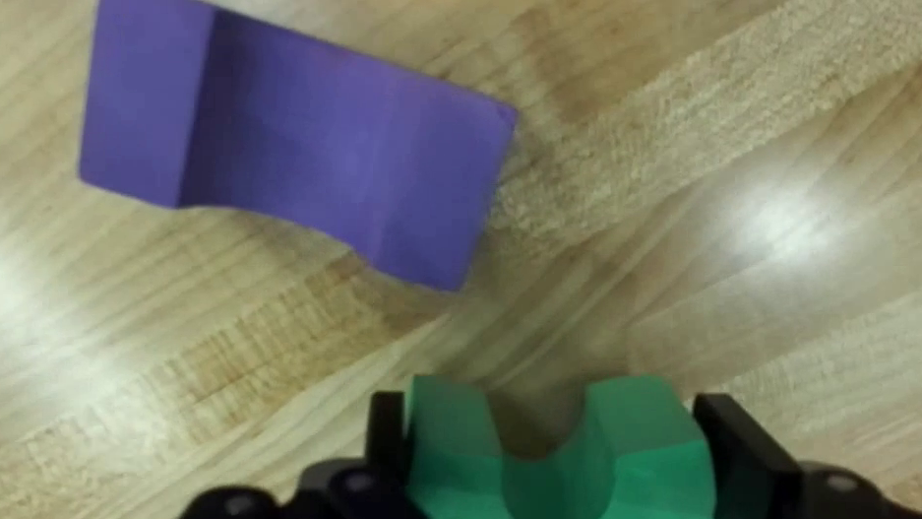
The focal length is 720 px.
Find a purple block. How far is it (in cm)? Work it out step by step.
Location: (247, 117)
Edge pixels: (91, 76), (491, 197)
Apparent size = sqrt((491 - 91)**2 + (197 - 76)**2) = 418 px
Real size ~ 7.4 cm
Depth = focal length * real size / apparent size = 720 * 7.4 / 418 = 12.7 cm
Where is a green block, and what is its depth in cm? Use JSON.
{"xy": [592, 516], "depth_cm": 14.7}
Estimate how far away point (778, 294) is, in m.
0.18
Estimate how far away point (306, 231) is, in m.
0.17
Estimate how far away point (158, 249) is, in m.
0.17
